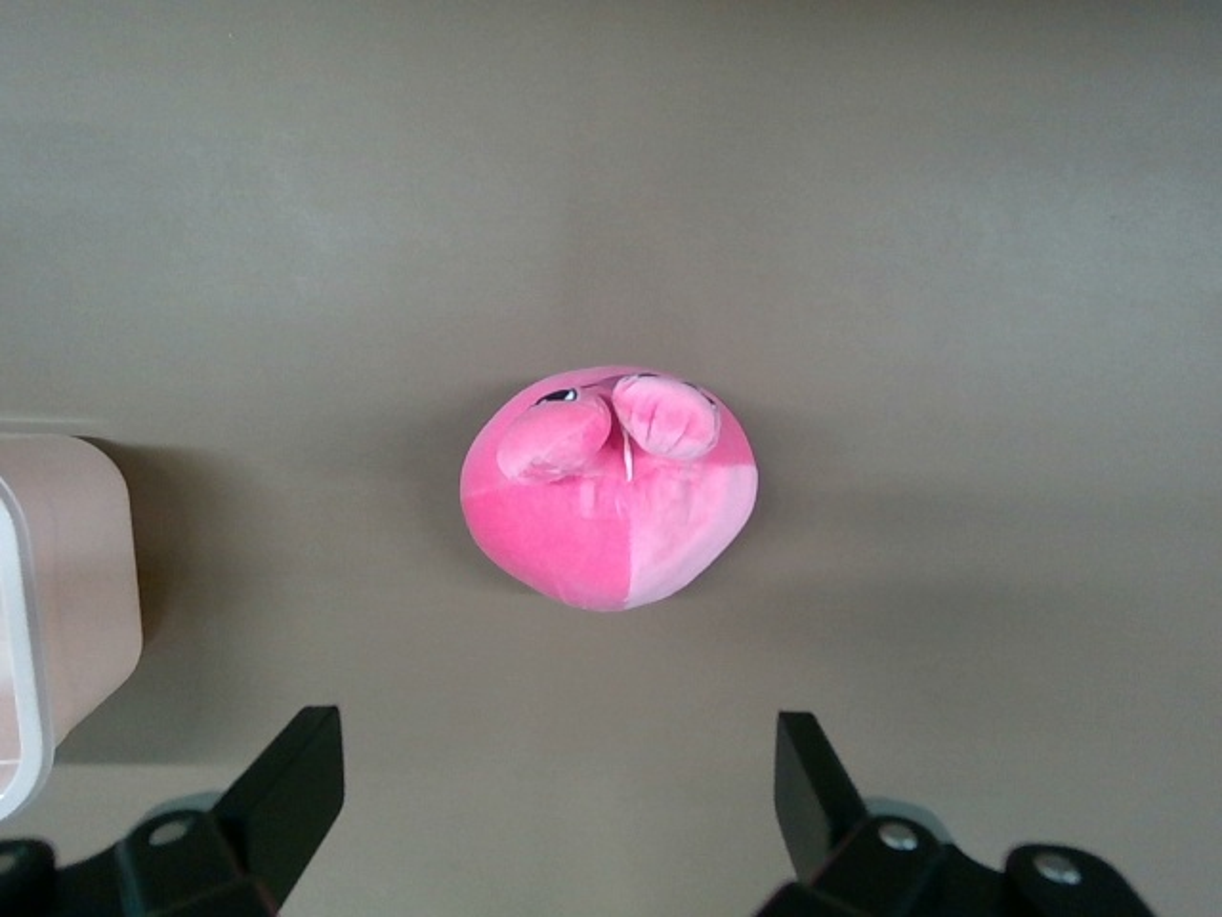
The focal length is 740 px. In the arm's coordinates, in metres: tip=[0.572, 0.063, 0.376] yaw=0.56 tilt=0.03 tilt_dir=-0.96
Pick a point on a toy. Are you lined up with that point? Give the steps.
Toy: at (608, 486)
Going straight down, the gripper lands at: (590, 510)
Offset right in the image ≈ 0.010 m
Offset up in the image ≈ 0.014 m
Image right, in the arm's axes = (cos(yaw), sin(yaw)) = (cos(0.56), sin(0.56)) = (0.847, 0.531)
Image up, in the arm's axes = (-sin(yaw), cos(yaw)) = (-0.531, 0.847)
Move = offset right × image right + offset up × image up = 0.010 × (0.847, 0.531) + 0.014 × (-0.531, 0.847) = (0.001, 0.017) m
Target = tip + move = (0.572, 0.063) + (0.001, 0.017) = (0.573, 0.080) m
Length of the move = √(0.001² + 0.017²) = 0.017 m
Lined up (within 0.02 m)? 0.017 < 0.02, so yes
